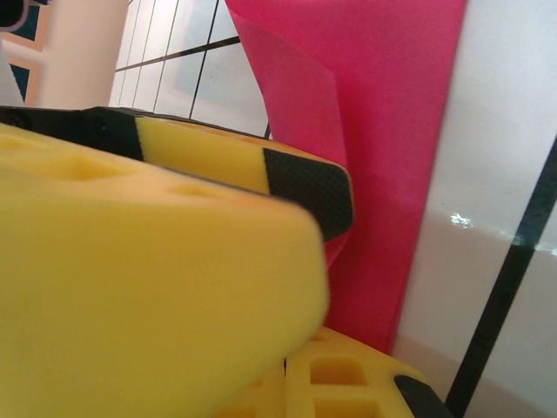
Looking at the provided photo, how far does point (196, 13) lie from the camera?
0.24 m

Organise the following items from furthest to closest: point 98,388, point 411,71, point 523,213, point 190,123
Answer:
point 190,123, point 411,71, point 523,213, point 98,388

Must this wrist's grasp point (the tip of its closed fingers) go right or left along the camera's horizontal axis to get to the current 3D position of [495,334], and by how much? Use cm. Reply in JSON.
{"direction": "right", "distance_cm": 3.9}

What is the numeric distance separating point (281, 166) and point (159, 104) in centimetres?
24.2

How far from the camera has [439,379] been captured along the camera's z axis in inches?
2.80

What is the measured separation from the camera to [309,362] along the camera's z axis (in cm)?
6.9

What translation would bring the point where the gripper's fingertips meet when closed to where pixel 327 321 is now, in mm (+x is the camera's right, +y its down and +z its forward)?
(12, -3, 6)

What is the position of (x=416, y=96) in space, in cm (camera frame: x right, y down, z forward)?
(3.4, -2.9, 8.4)

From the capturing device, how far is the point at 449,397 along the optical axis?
0.07 metres

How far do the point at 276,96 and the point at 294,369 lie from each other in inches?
3.53

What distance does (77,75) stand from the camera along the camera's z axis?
0.55m

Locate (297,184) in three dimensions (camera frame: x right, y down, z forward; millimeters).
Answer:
(5, -7, 82)

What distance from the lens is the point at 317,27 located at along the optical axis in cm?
11.7

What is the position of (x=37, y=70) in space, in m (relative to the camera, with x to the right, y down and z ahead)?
(-0.370, -0.219, 0.523)

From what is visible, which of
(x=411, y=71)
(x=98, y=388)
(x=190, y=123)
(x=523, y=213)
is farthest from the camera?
(x=190, y=123)

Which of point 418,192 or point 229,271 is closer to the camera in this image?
point 229,271

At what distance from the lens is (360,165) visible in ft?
0.32

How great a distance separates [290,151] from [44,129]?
0.216 ft

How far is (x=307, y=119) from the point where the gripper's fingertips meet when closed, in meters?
0.07

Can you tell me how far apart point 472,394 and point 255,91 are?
13.4cm

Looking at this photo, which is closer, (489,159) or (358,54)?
(489,159)

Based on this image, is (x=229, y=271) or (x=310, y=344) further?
(x=310, y=344)

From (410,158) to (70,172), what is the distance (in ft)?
0.24

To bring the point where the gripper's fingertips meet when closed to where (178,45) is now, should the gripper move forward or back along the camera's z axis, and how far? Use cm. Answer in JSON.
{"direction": "forward", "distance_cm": 17.2}

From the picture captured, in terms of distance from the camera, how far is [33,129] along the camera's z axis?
3.46 inches

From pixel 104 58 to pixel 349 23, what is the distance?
0.58m

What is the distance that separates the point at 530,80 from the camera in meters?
0.07
